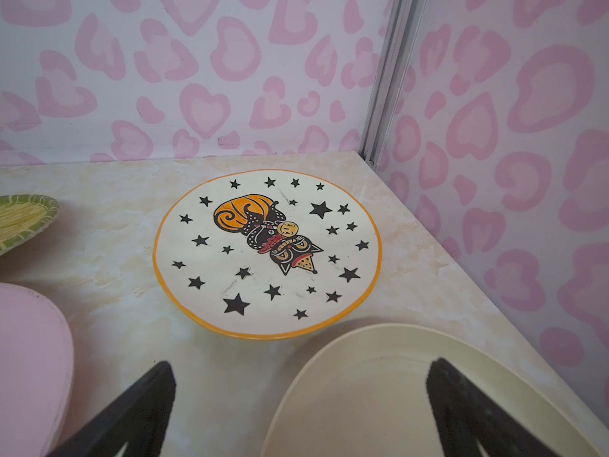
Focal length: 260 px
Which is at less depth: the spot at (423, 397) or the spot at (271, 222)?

The spot at (423, 397).

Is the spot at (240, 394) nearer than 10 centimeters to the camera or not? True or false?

False.

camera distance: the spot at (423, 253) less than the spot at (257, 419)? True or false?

False.

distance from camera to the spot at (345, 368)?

Approx. 19.2 centimeters.

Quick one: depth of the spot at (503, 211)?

Approx. 30.1 centimeters.

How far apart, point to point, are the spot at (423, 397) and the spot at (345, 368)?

Approx. 5.8 centimeters.

